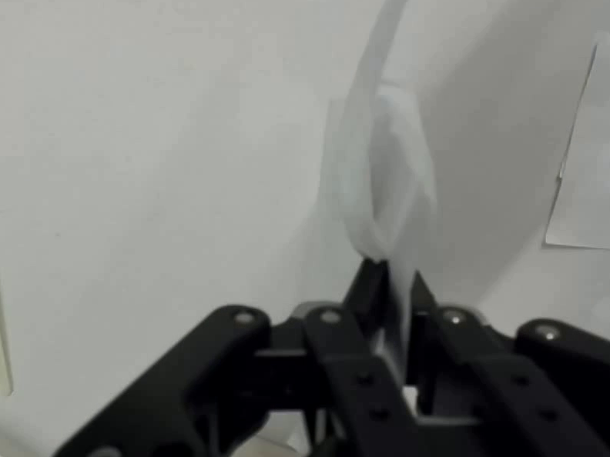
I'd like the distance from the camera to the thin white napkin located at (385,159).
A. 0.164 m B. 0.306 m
A

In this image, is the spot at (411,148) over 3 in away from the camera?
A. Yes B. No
A

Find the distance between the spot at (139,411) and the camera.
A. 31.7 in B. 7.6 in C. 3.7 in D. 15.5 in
C

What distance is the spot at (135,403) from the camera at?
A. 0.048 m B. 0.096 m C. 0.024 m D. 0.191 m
B

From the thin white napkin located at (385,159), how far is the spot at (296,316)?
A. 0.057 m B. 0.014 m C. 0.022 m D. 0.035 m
A

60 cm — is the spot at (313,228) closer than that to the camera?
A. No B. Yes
B

